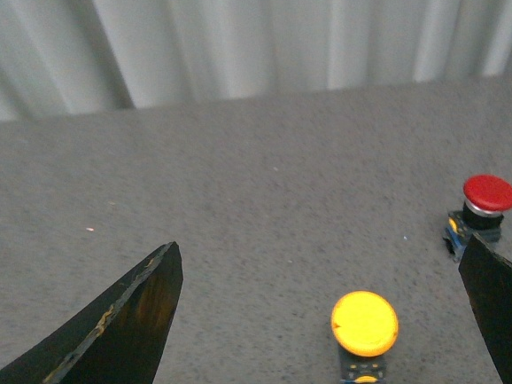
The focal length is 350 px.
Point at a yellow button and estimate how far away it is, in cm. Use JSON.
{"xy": [363, 317], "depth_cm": 20.8}
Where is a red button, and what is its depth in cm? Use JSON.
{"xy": [487, 191], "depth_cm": 27.5}
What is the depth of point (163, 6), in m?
0.491
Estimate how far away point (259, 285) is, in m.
0.312
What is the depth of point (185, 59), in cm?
54.6
